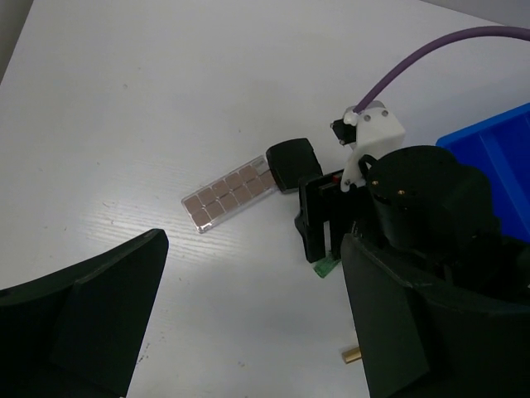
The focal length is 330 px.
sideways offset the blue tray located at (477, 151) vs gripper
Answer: right by 30.4 cm
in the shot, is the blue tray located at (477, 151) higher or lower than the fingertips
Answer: higher
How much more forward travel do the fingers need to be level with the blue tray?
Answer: 26.5 cm
